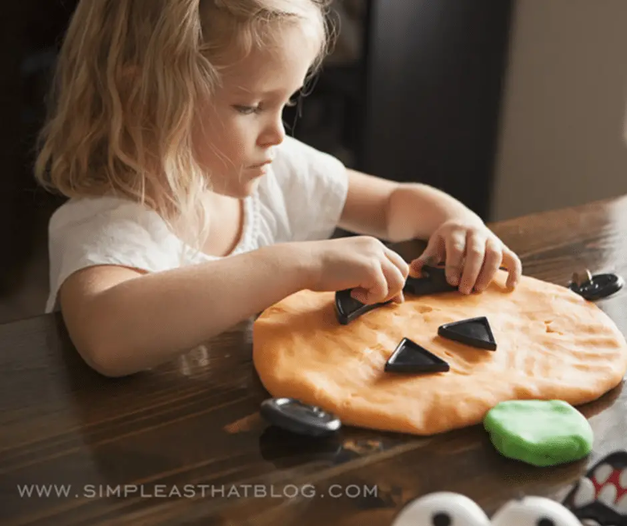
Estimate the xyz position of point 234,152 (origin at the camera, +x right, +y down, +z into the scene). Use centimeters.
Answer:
(-9, -12, 85)

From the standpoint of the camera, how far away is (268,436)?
574 mm

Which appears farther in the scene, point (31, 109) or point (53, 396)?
point (31, 109)

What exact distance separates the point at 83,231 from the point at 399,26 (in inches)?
47.2

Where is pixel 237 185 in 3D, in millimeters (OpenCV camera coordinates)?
(-90, -92, 892)

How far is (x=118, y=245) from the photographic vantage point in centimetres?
80

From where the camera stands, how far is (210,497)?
0.51 meters

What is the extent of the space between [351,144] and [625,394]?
1.31m

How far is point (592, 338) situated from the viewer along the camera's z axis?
27.7 inches

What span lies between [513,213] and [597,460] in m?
1.64

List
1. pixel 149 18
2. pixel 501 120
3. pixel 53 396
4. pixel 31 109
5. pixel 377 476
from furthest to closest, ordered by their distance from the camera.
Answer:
1. pixel 501 120
2. pixel 31 109
3. pixel 149 18
4. pixel 53 396
5. pixel 377 476

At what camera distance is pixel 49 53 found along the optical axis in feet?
5.15

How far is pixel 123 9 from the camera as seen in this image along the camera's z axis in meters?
0.81

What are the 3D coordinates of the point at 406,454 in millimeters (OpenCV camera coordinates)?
(69, 142, 559)

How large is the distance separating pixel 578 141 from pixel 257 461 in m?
1.59

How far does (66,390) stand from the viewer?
645 millimetres

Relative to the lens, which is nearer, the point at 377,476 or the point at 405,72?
the point at 377,476

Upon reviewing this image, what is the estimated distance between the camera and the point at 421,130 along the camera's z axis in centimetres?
194

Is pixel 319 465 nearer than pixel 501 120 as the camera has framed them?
Yes

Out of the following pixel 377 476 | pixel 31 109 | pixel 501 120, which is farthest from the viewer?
pixel 501 120

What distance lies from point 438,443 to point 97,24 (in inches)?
23.1

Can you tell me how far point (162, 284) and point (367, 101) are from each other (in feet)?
4.01

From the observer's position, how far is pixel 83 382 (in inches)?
25.9
